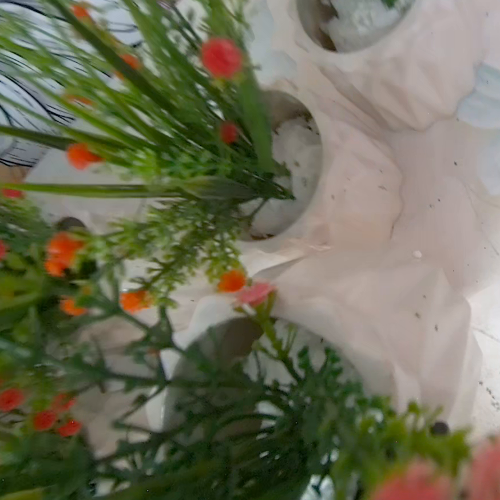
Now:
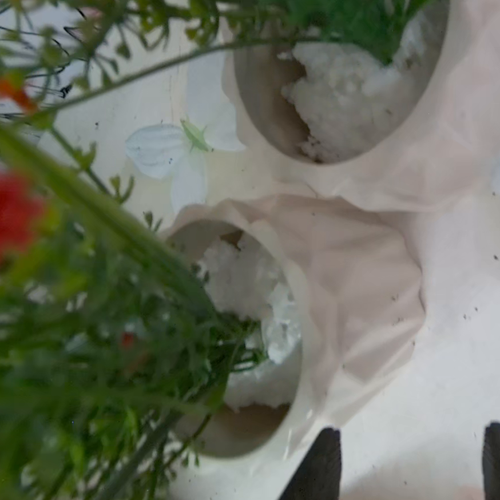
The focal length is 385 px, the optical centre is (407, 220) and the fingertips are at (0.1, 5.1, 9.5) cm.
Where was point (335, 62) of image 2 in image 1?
[358, 7]
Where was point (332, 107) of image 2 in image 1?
[353, 34]
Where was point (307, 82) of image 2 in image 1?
[338, 19]
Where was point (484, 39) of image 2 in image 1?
out of view
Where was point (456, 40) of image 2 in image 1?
out of view
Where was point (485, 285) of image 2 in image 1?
[446, 183]
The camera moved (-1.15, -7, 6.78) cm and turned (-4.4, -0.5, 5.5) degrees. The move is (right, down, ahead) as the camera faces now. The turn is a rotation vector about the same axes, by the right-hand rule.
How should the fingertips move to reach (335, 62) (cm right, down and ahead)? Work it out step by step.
In image 1: (358, 7)
Lens distortion: small, but non-square pixels can throw off triangulation
Depth ≈ 12.7 cm
Right of the camera ≈ -2.4 cm
Down from the camera ≈ -4.9 cm
From the fingertips = (right, down, depth) - fingertips = (-2.4, -4.9, 12.7) - (0.1, 5.1, 9.5) = (-2.5, -10.0, 3.2) cm
Between the fingers? no
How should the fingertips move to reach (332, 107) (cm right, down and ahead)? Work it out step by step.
In image 1: (353, 34)
Lens distortion: small, but non-square pixels can throw off triangulation
Depth ≈ 13.0 cm
Right of the camera ≈ -2.6 cm
Down from the camera ≈ -3.6 cm
From the fingertips = (right, down, depth) - fingertips = (-2.6, -3.6, 13.0) - (0.1, 5.1, 9.5) = (-2.7, -8.7, 3.5) cm
Between the fingers? no
